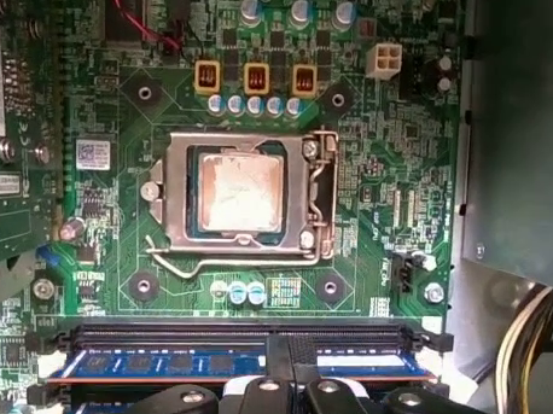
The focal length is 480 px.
<question>In this photo, would you say the motherboard at pixel (238, 95) is down or up from the processor socket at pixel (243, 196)? Format: JSON</question>
<answer>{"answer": "up"}</answer>
<question>Is the processor socket wider than a width of 12 centimeters? Format: JSON</question>
<answer>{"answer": false}</answer>
